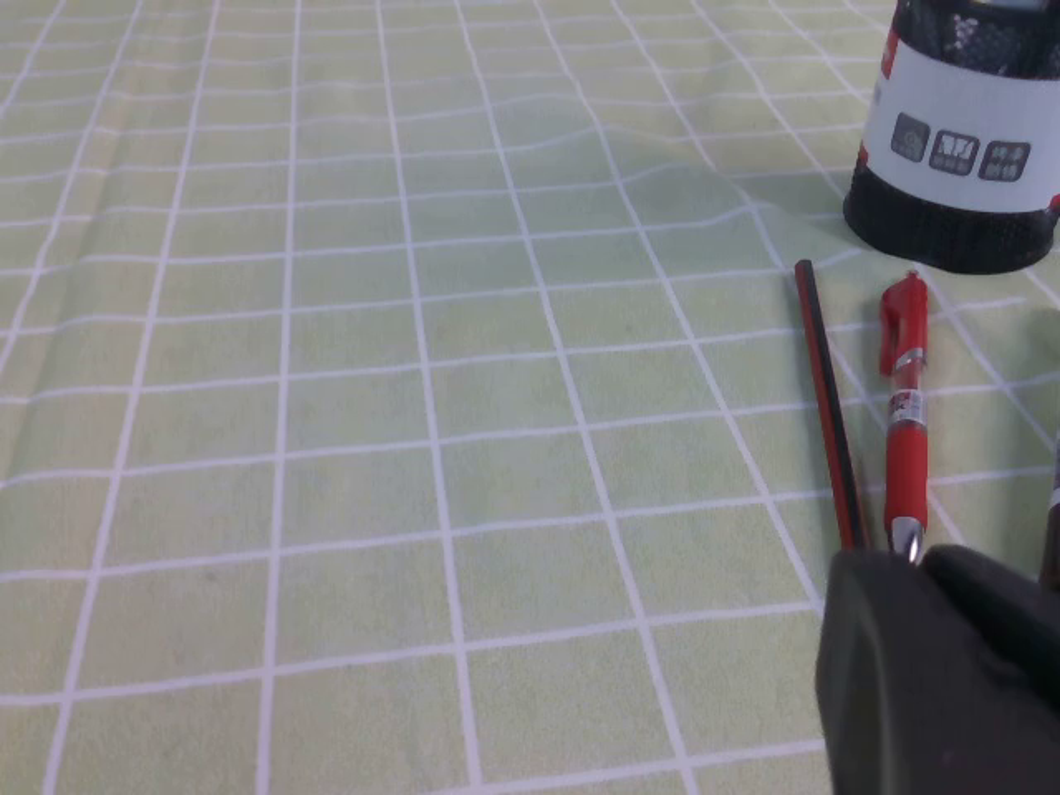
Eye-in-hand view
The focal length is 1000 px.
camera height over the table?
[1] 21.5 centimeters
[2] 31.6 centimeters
1
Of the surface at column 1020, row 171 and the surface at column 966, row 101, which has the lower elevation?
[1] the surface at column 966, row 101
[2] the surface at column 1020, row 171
2
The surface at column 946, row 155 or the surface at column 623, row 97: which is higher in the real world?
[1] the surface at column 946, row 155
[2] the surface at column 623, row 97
1
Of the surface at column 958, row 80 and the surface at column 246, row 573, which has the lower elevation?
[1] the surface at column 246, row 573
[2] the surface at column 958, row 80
1
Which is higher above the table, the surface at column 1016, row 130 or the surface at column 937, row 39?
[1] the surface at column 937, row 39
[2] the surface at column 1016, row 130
1
